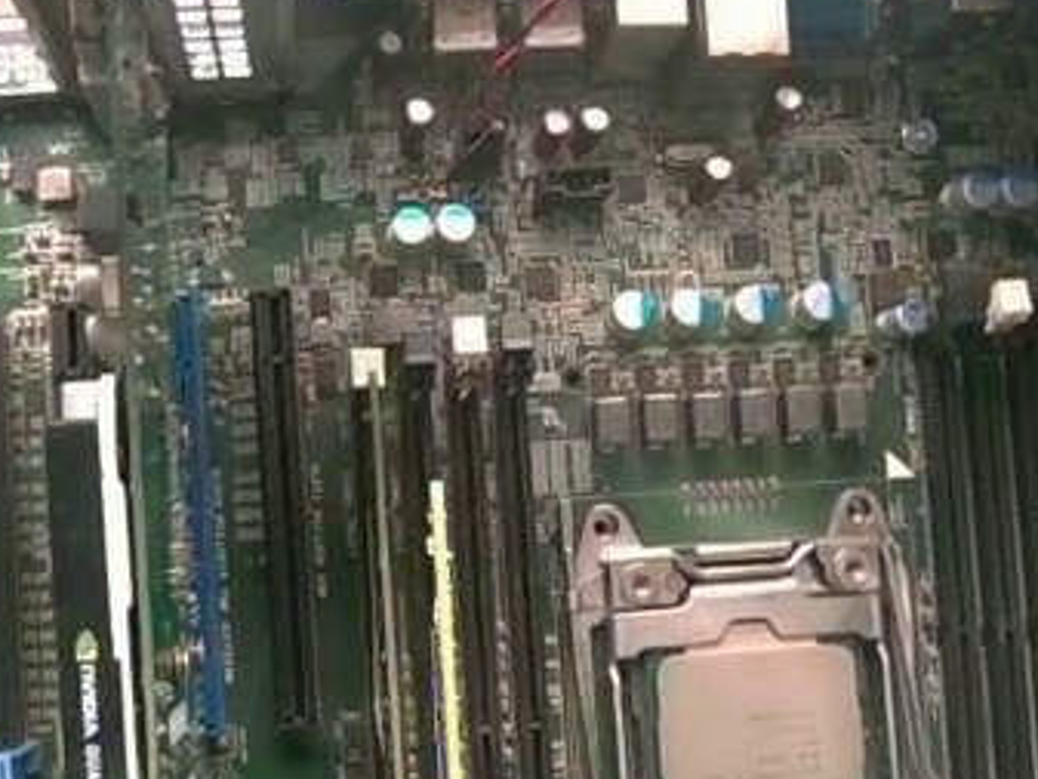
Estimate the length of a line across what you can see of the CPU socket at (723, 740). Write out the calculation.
Actual span ≈ 7.5 cm
Edges: (574, 746), (919, 734)
Apparent span = sqrt((919 - 574)^2 + (746 - 734)^2) = 345 px
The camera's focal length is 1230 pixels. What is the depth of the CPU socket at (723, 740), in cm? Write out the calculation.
Depth = focal length * actual span / apparent span = 1230 * 7.5 / 345 = 26.7 cm
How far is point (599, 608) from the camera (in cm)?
26.0
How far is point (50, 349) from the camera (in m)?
0.249
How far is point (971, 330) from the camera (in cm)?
25.5
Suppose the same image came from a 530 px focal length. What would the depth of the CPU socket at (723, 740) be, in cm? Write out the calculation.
Depth = focal length * actual span / apparent span = 530 * 7.5 / 345 = 11.5 cm
